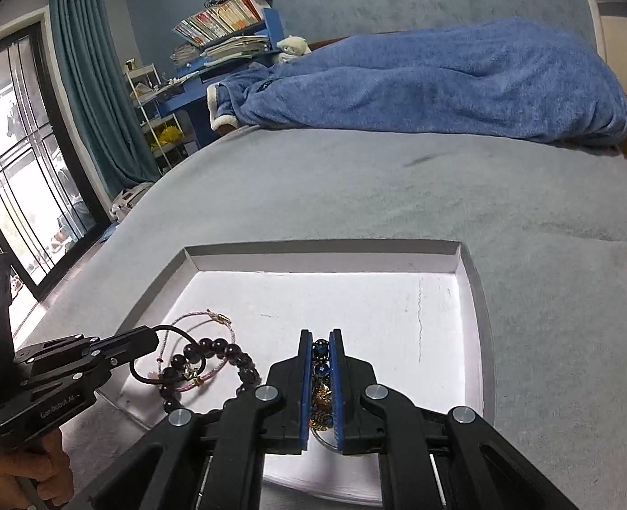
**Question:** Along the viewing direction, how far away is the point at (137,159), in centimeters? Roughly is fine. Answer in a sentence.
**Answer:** The camera is separated from the point at (137,159) by 169cm.

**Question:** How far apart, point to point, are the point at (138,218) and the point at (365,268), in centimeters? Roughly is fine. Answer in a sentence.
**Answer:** Going straight from the point at (138,218) to the point at (365,268) covers 52cm.

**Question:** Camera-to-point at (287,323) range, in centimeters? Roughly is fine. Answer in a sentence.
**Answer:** Measured from the camera, the point at (287,323) is 22cm away.

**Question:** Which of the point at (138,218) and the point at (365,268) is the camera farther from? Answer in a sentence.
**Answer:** Given the point at (138,218) and the point at (365,268), the farther one from the lens is the point at (138,218).

